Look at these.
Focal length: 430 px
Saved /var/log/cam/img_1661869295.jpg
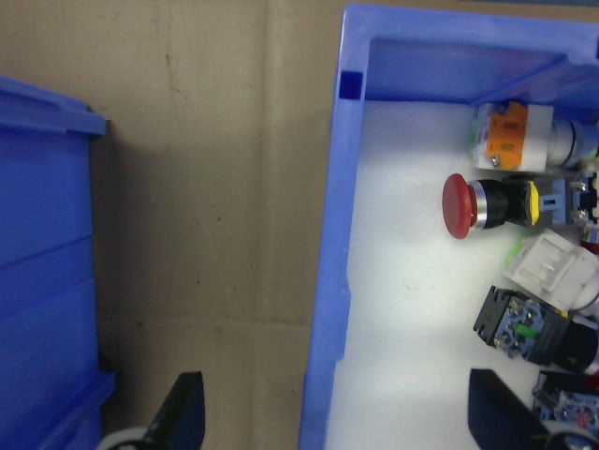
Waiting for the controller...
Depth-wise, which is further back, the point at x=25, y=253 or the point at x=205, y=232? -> point at x=205, y=232
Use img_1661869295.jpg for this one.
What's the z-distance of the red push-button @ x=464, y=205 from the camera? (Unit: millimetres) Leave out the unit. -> 238
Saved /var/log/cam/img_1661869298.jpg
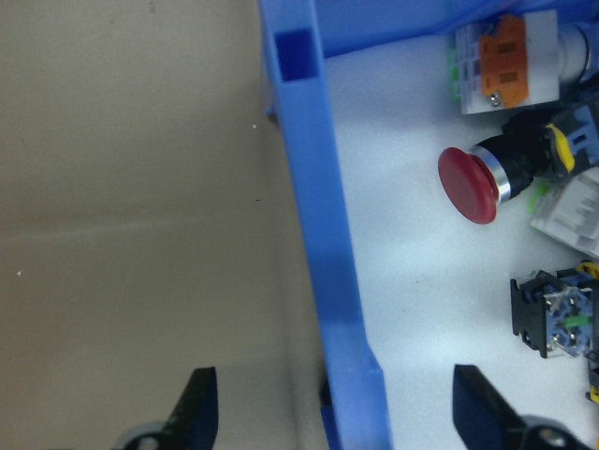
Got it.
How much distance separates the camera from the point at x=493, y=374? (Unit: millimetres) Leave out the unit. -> 278
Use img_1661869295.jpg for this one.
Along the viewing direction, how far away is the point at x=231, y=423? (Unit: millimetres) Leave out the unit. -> 320
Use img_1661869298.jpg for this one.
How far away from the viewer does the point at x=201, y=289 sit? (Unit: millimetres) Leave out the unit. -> 258
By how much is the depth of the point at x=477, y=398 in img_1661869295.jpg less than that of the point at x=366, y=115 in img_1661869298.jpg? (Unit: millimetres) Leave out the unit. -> 104
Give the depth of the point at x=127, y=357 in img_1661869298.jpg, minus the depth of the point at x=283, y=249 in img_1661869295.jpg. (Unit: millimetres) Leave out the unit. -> -42
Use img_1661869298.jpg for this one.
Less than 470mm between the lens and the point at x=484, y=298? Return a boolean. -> True
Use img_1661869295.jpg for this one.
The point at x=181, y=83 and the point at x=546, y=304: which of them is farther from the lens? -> point at x=181, y=83
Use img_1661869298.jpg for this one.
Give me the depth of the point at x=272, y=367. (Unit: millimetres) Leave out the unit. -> 273
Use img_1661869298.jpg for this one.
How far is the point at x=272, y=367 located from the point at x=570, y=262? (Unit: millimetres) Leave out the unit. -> 198
